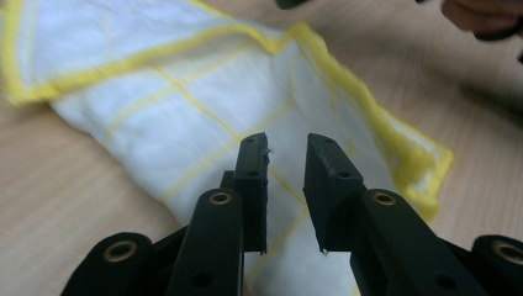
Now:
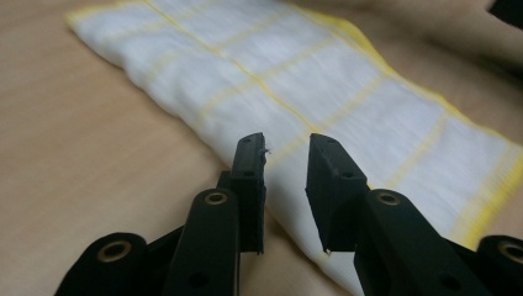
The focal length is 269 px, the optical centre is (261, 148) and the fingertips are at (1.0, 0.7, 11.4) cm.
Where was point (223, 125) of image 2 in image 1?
[133, 140]
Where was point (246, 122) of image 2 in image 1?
[159, 135]
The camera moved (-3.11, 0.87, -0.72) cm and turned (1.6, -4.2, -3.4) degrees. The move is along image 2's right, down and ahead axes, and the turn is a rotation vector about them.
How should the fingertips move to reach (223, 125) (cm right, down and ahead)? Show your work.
Match in image 1: (133, 140)
Lens distortion: small
Without the rotation = (133, 140) rotated by (-1.6, 4.2, 3.4) degrees = (157, 141)
Disparity in x = 157 − 223 = -66 px
Pixels from centre = 157 − 261 = -104 px
Depth = (focal length × move right − pixels from centre × move ahead) ÷ disparity = (269 × (-3.11) − (-104) × (-0.72)) ÷ (-66) = (-836.59 − 74.88) ÷ (-66) = -911.47 ÷ (-66) = 13.8 cm
Right of the camera = (x − centre x) × depth ÷ focal length = (223 − 261) × 13.8 ÷ 269 = -1.9 cm
Down from the camera = (y − centre y) × depth ÷ focal length = (125 − 148) × 13.8 ÷ 269 = -1.2 cm
Offset = (right, down, depth) − fingertips = (-1.9, -1.2, 13.8) − (1.0, 0.7, 11.4) = (-2.9, -1.9, 2.4) cm
Is that point where the fingertips would close? no
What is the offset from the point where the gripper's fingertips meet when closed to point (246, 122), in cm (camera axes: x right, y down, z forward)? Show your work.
Match in image 1: (159, 135)
Lens distortion: small
Without the rotation = (159, 135) rotated by (-1.6, 4.2, 3.4) degrees = (182, 137)
Disparity in x = 182 − 246 = -64 px
Pixels from centre = 182 − 261 = -79 px
Depth = (focal length × move right − pixels from centre × move ahead) ÷ disparity = (269 × (-3.11) − (-79) × (-0.72)) ÷ (-64) = (-836.59 − 56.88) ÷ (-64) = -893.47 ÷ (-64) = 14.0 cm
Right of the camera = (x − centre x) × depth ÷ focal length = (246 − 261) × 14.0 ÷ 269 = -0.8 cm
Down from the camera = (y − centre y) × depth ÷ focal length = (122 − 148) × 14.0 ÷ 269 = -1.4 cm
Offset = (right, down, depth) − fingertips = (-0.8, -1.4, 14.0) − (1.0, 0.7, 11.4) = (-1.8, -2.1, 2.6) cm
Is that point where the fingertips would close? no
